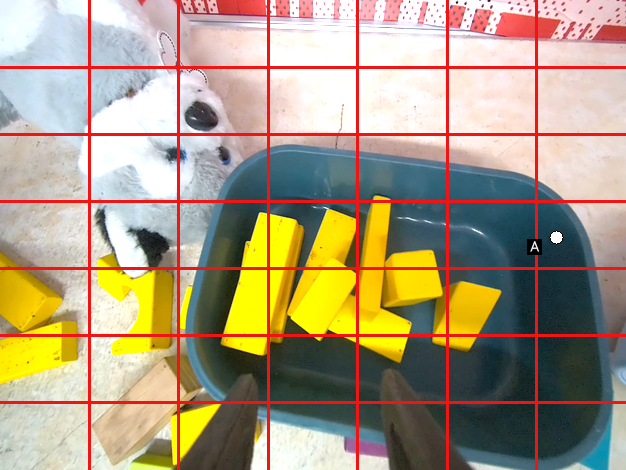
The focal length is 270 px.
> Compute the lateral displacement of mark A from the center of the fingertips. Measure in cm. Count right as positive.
+16.5
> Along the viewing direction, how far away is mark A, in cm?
18.9
